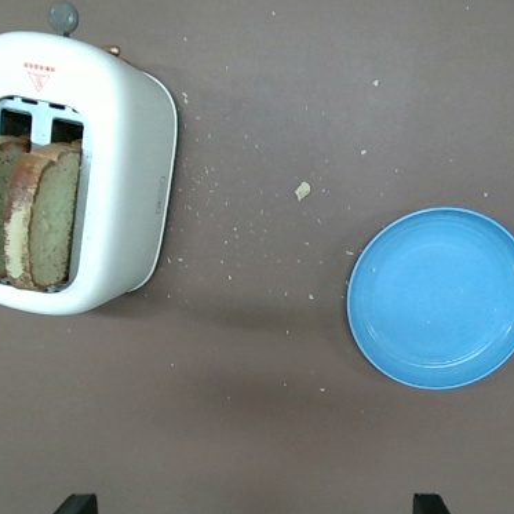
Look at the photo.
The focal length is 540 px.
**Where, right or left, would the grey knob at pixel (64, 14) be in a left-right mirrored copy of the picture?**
Right.

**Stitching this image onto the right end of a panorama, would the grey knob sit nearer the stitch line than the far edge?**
Yes.

